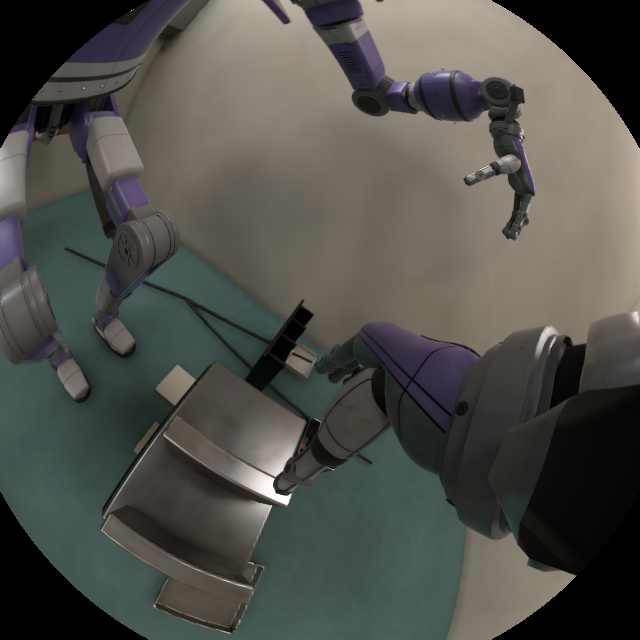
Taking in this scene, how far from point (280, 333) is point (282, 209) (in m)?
0.44

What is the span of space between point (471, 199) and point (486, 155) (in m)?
0.17

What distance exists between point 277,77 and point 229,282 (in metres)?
0.88

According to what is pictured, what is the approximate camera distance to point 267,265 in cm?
83.1

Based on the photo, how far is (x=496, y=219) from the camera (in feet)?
1.64

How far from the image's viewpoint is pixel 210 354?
649 mm

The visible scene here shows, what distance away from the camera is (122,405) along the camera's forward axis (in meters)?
0.38

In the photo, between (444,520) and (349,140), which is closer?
(349,140)

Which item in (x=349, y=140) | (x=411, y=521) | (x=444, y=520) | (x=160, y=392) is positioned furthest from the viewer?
(x=444, y=520)

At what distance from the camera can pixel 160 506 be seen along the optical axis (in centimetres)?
13.4

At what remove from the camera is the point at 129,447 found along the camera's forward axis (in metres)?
0.33

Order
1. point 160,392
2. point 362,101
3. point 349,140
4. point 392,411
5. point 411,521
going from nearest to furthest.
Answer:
point 392,411 → point 362,101 → point 160,392 → point 349,140 → point 411,521

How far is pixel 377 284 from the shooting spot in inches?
29.67

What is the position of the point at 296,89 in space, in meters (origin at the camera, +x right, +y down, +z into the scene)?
(-0.079, -0.770, 0.435)

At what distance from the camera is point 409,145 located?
1.558 ft

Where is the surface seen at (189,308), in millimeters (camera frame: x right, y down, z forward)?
(-478, -42, 703)

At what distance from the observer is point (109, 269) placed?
243 mm

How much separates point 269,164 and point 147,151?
79.4 cm

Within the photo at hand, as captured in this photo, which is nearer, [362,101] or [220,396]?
[220,396]

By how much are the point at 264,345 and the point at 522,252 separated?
1032mm

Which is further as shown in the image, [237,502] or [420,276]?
[420,276]

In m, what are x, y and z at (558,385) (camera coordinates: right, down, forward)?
(0.050, 0.014, 0.024)

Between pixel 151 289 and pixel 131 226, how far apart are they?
589mm
